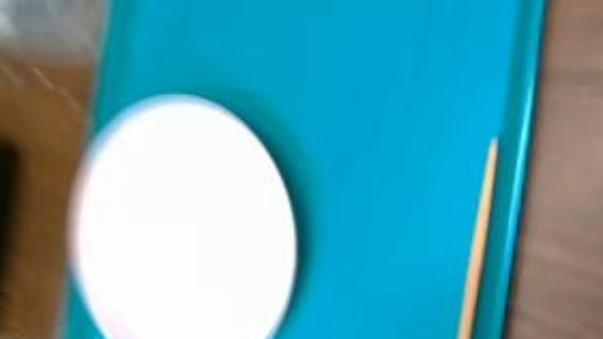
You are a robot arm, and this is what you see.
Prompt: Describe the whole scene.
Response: A blue-teal tray lies on a brown surface, with a bright white round object on its left side and a thin, pointed tan stick near its right edge. The picture is blurry, and a dark shape sits at the far left edge.

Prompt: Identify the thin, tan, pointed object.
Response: It looks like a slender wooden stick, such as a skewer or chopstick.

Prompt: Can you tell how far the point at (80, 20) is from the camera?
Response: Approx. 21.1 inches.

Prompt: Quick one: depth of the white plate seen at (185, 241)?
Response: Approx. 18.4 inches.

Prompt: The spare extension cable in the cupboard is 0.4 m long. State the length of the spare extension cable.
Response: 0.4 m

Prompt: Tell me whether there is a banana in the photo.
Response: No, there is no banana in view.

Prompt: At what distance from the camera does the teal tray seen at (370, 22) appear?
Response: Approx. 16.7 inches.

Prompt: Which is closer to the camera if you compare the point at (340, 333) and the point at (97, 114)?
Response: The point at (340, 333).

